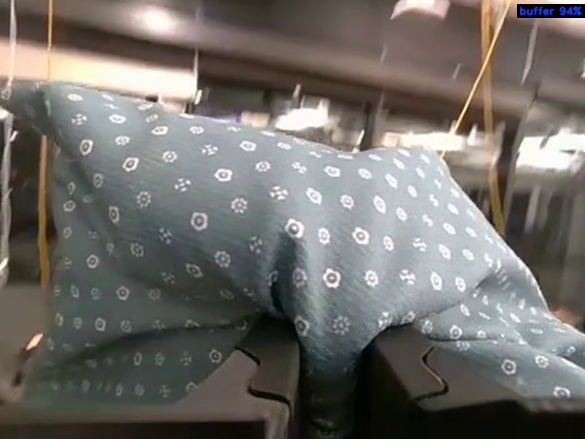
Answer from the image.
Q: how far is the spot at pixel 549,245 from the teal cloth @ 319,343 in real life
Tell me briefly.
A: Close to 4577 mm.
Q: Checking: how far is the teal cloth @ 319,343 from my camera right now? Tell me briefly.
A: 80 mm or so.
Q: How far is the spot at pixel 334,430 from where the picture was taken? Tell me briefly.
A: I'd say 87 mm.
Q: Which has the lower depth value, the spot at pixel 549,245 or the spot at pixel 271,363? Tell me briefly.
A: The spot at pixel 271,363 is in front.
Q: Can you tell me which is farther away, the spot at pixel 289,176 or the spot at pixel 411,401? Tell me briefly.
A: the spot at pixel 289,176
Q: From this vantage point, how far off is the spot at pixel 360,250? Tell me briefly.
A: I'd estimate 87 mm.
